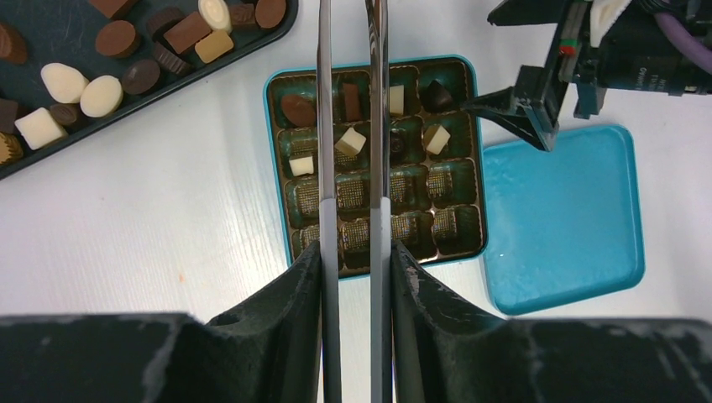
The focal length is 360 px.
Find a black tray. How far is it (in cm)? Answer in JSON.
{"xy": [58, 24], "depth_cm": 31.8}
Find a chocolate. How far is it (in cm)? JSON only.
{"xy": [191, 29], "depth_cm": 31.8}
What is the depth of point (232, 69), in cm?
34.1
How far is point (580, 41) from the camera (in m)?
0.18
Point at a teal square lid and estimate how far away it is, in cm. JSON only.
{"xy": [564, 258], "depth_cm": 40.0}
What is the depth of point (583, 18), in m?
0.18
